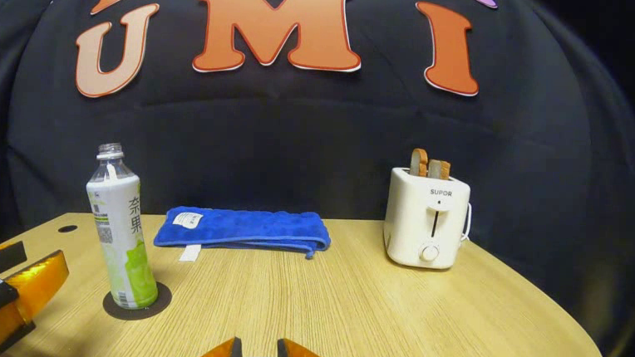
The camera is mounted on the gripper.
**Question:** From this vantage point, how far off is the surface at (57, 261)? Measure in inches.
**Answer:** approximately 5.3 in

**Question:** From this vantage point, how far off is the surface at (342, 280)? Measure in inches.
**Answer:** approximately 15.2 in

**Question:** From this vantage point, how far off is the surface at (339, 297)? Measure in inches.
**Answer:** approximately 13.1 in

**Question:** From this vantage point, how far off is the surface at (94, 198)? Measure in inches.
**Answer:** approximately 8.5 in

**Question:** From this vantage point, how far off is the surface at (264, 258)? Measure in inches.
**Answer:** approximately 17.6 in

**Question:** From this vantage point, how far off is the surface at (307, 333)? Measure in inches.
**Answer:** approximately 9.7 in

